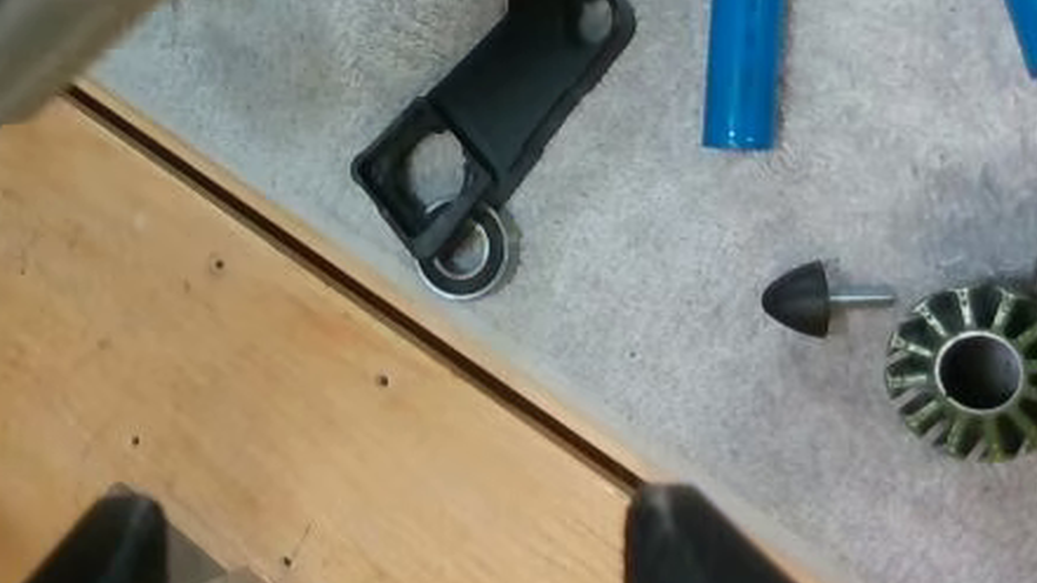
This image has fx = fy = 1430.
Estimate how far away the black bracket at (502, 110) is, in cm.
41.7
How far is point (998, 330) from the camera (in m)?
0.32
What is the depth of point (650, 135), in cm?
40.1
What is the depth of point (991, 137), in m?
0.36
